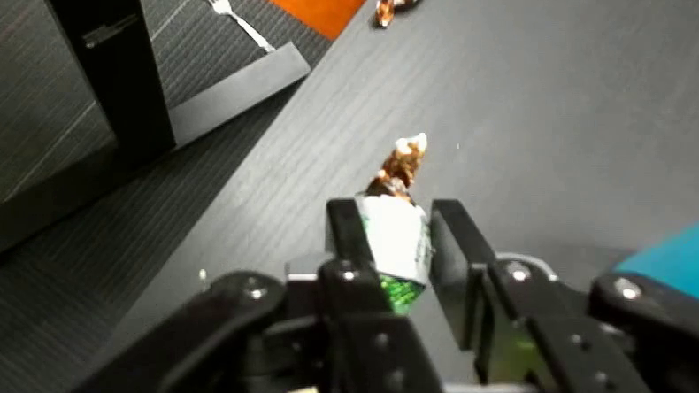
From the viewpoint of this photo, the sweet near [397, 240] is 16.7 cm away.
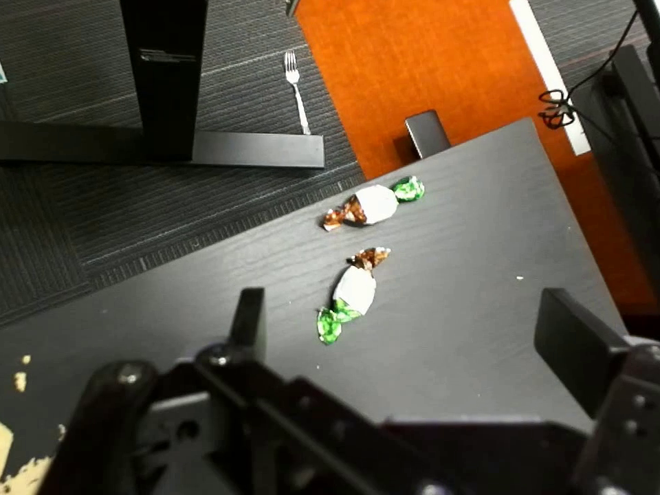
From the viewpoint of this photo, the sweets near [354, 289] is 28.3 cm away.
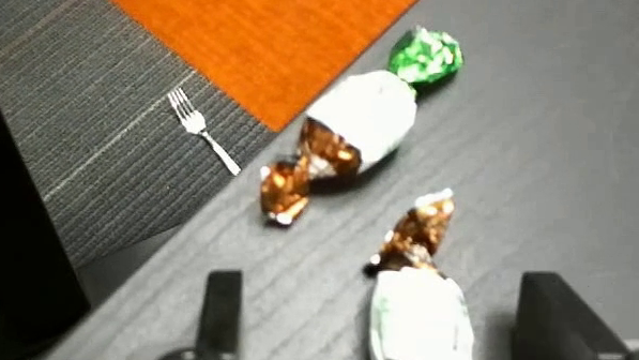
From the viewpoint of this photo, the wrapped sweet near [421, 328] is 16.2 cm away.
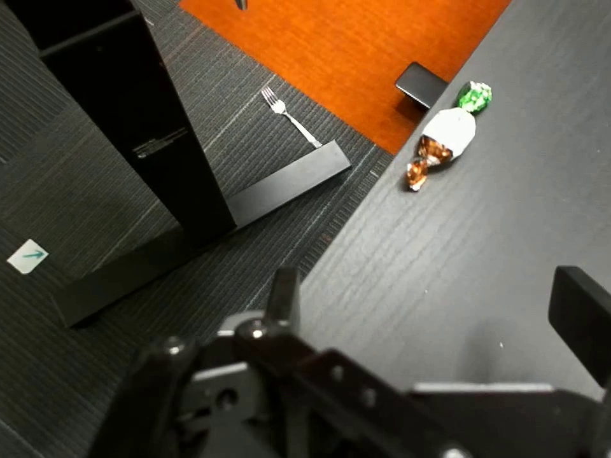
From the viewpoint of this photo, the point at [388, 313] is 20.1 cm away.
